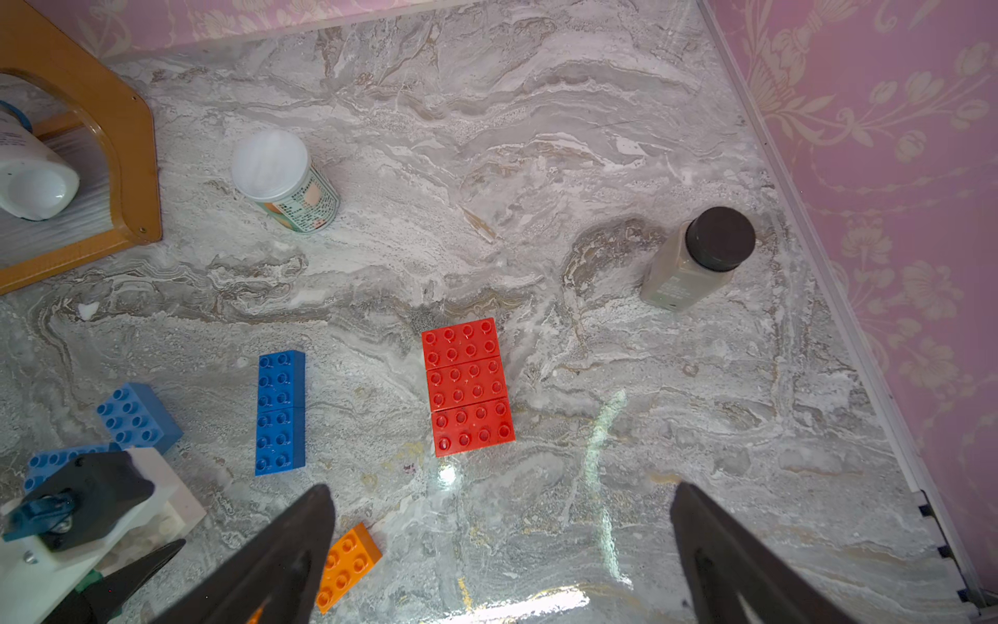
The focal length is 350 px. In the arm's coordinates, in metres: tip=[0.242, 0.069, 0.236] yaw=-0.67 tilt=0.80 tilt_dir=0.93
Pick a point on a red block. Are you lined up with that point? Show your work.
Red block: at (469, 427)
Where the gripper would land if it went straight down: (509, 459)
Offset right in the image ≈ -0.031 m
Offset up in the image ≈ 0.024 m
Image right, in the arm's axes = (cos(yaw), sin(yaw)) = (cos(-0.67), sin(-0.67)) = (0.784, -0.621)
Image up, in the arm's axes = (-sin(yaw), cos(yaw)) = (0.621, 0.784)
Move = offset right × image right + offset up × image up = -0.031 × (0.784, -0.621) + 0.024 × (0.621, 0.784) = (-0.009, 0.038) m
Goal = tip + move = (0.242, 0.069) + (-0.009, 0.038) = (0.233, 0.107) m
Distance to move = √((-0.009)² + 0.038²) = 0.039 m
Lined up (within 0.02 m)? 0.039 ≥ 0.02, so no
